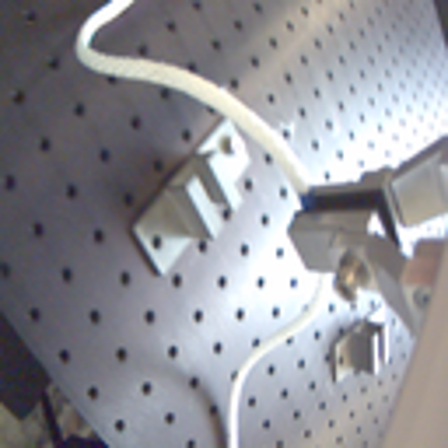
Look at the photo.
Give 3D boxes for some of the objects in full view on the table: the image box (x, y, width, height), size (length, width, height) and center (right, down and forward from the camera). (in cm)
- white plastic bracket: [133, 122, 115, 154]; [8.7, 3.7, 2.9]; [-1.0, -1.2, 22.4] cm

